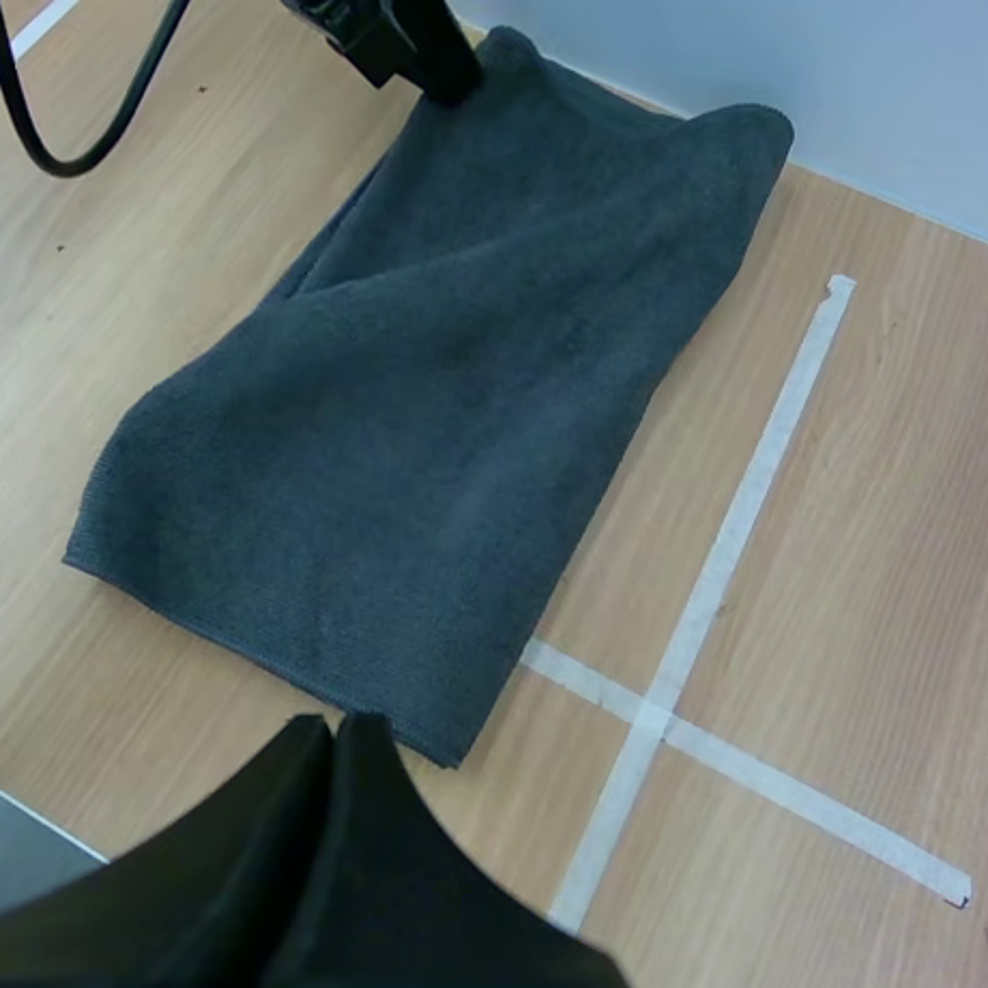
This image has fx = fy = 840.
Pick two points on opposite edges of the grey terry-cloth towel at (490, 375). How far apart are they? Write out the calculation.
Real size: about 17.8 cm
Edges: (293, 265), (623, 450)
Size in the image = sqrt((623 - 293)^2 + (450 - 265)^2) = 378 px
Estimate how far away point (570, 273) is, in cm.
38.4
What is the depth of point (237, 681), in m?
0.325
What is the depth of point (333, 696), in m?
0.309
